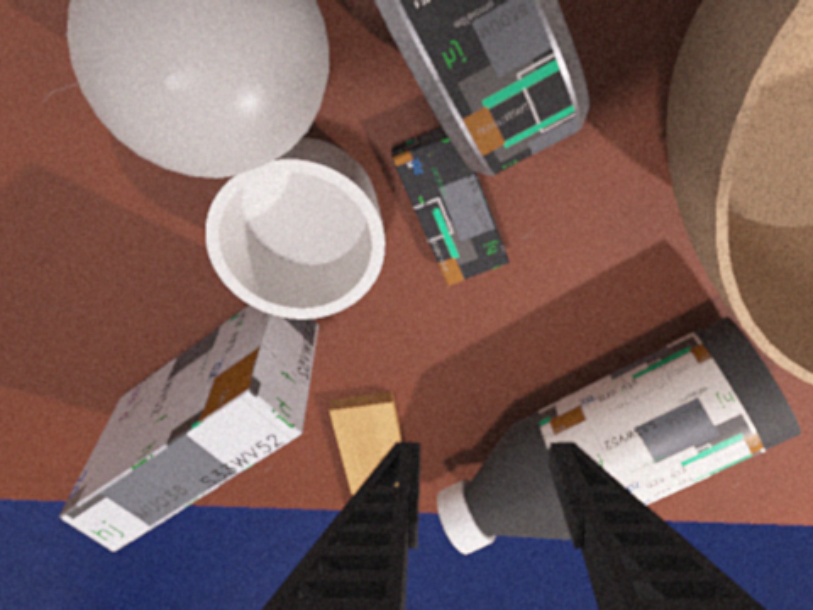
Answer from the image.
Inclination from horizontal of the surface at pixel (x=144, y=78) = 9°
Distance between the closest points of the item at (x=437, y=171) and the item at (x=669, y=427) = 2.7 in
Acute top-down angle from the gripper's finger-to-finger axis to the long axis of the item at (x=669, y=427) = 33°
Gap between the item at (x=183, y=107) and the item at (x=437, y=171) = 1.4 in
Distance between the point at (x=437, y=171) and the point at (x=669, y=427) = 5.2 in
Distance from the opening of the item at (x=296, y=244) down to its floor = 1.1 in
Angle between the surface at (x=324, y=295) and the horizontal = 85°
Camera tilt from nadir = 32°
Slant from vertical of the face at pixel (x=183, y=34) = 68°
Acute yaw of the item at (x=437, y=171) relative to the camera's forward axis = 20°
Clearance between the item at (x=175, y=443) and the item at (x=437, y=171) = 2.3 in
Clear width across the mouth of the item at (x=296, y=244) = 2.0 in
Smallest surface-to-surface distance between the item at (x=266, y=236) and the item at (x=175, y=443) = 0.3 in
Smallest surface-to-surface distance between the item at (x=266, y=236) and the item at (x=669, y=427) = 3.9 in
